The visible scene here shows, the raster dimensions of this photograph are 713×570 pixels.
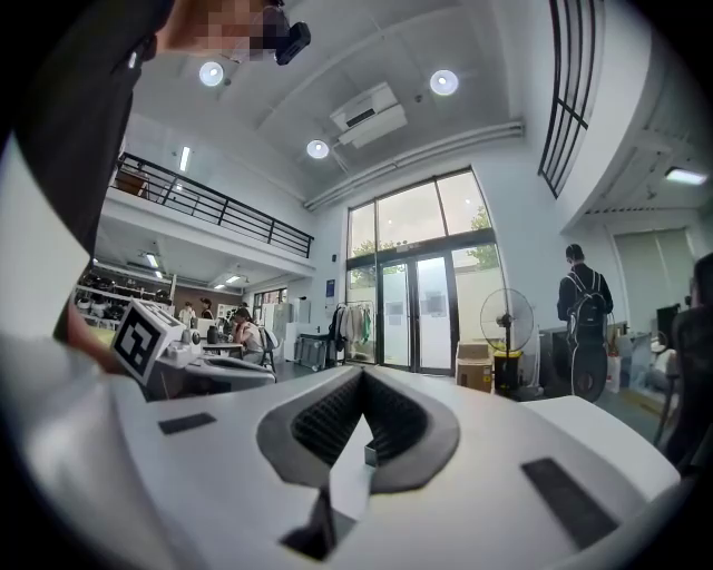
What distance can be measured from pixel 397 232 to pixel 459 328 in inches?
100.77

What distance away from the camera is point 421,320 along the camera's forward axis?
3.25m

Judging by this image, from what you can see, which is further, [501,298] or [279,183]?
[279,183]

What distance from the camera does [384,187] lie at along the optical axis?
4109mm

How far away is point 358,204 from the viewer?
4.73 m

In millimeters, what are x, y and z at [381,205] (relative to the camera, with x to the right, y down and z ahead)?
(567, -2109, 4390)

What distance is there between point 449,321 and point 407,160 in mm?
3775

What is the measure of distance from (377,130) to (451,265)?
349.4cm

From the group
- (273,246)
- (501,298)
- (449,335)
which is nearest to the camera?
(501,298)

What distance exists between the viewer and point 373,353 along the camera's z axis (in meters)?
3.67

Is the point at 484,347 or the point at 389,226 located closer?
the point at 484,347

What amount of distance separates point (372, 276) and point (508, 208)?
322.3 centimetres

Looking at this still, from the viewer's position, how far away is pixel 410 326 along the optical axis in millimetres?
3326

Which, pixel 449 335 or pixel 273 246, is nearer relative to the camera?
pixel 449 335

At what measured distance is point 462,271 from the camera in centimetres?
301.9

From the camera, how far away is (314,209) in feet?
17.04

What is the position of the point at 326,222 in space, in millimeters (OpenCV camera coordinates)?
(-1048, -1848, 4984)

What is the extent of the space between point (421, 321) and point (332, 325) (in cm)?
195.6

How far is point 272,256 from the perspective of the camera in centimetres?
385.8

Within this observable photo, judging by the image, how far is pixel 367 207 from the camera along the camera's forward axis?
463.8 centimetres

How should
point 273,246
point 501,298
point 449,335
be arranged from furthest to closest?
point 273,246 > point 449,335 > point 501,298

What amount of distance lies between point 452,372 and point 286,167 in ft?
22.19

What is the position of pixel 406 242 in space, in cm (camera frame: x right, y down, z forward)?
(104.4, -92.2, 377.7)
